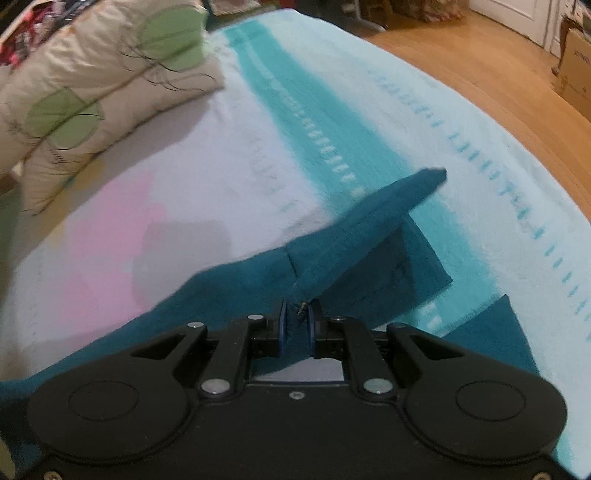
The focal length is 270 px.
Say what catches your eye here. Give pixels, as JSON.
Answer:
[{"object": "cardboard box", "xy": [576, 74]}, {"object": "pants", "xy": [355, 236]}]

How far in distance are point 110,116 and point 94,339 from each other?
396mm

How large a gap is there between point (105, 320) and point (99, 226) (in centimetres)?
16.5

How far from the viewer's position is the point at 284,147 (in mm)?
334

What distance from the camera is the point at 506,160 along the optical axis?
256 mm

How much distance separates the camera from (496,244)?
0.22 m

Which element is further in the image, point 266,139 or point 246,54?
point 246,54

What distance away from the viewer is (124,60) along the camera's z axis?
1.028 feet

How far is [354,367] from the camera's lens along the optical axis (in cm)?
6.6

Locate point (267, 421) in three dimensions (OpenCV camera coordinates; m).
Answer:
(-0.007, 0.034, 0.048)

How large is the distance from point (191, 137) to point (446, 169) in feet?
1.20

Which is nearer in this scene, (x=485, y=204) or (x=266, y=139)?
(x=485, y=204)

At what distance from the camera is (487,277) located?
0.683 feet

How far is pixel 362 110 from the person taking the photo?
336 millimetres

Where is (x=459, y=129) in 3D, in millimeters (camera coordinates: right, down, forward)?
(202, -157, 292)

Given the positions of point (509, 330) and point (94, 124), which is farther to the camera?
point (94, 124)

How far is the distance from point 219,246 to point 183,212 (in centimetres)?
8.0

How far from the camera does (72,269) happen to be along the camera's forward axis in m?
0.34
